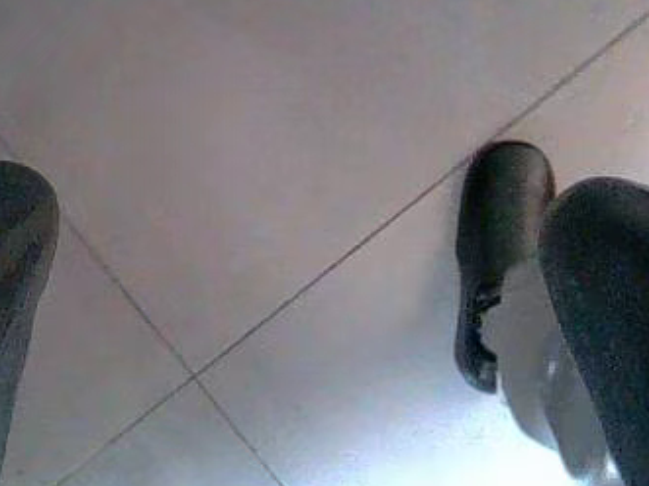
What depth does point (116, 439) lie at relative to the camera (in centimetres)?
69.8

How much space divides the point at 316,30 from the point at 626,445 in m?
0.559

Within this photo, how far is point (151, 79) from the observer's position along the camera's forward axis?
63.3 cm

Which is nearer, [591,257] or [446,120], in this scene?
[591,257]

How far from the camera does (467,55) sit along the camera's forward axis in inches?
24.37

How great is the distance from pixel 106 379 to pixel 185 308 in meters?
0.096

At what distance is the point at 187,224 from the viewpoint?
65.4cm

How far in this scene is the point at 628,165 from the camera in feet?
2.063

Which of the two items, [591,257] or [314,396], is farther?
[314,396]

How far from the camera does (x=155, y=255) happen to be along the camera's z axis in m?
0.663

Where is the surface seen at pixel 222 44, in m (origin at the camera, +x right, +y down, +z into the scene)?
(-0.081, -0.159, 0.624)

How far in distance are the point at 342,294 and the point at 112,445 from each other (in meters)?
0.244

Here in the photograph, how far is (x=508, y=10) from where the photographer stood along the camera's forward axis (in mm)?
612

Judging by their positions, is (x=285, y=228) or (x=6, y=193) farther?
(x=285, y=228)

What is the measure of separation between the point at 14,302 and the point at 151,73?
22.70 inches

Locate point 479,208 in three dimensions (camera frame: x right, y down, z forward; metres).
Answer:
(0.113, -0.026, 0.603)

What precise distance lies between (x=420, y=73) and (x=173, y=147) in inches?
8.10

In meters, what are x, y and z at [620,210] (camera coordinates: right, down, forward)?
(0.034, -0.004, 0.097)

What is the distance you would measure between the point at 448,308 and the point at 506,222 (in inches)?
3.42

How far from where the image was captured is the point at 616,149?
0.629m

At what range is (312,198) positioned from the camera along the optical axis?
643 millimetres
